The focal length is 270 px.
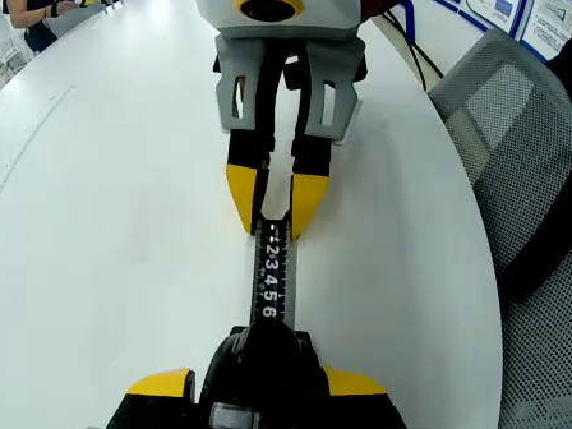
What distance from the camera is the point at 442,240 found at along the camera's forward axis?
0.203 meters

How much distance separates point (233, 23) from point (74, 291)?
0.219 metres

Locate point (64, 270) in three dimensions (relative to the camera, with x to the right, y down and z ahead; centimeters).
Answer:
(-18.8, 4.1, 17.0)

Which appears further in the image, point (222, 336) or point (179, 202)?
point (179, 202)

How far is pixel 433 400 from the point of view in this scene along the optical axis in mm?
139

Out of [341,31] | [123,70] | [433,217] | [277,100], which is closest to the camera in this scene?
[341,31]

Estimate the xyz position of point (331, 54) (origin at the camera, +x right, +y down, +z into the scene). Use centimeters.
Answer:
(2.7, -9.2, 13.4)

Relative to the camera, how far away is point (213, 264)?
0.181m

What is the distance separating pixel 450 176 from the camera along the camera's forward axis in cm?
24.2

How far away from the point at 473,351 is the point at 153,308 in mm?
247

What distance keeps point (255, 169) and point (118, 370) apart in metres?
0.167

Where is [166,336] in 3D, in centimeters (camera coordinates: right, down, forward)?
(-7.8, 7.9, 15.2)

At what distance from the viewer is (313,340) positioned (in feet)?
0.525

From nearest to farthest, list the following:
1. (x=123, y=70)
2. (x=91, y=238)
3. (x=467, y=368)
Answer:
(x=467, y=368)
(x=91, y=238)
(x=123, y=70)

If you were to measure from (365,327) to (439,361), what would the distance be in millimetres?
69

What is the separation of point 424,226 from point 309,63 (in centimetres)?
15.7

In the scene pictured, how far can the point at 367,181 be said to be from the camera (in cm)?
22.8

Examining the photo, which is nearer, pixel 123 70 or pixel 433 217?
pixel 433 217

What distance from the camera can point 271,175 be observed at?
22.5cm

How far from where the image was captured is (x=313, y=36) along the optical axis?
0.414ft

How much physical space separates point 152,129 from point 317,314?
0.246 metres

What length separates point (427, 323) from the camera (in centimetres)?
16.8

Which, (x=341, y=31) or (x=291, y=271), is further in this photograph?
(x=291, y=271)
